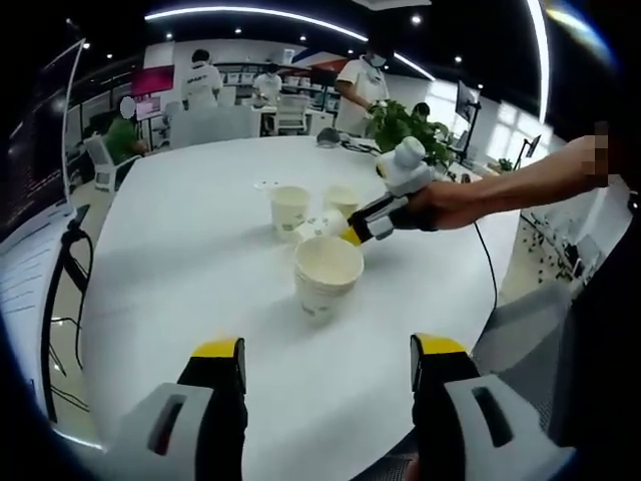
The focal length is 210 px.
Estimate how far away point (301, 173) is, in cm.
67.7
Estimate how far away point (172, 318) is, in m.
0.231
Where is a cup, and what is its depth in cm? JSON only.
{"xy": [331, 266], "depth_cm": 23.4}
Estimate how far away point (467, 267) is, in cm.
43.1
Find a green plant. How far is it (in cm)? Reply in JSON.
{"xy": [393, 124], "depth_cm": 69.9}
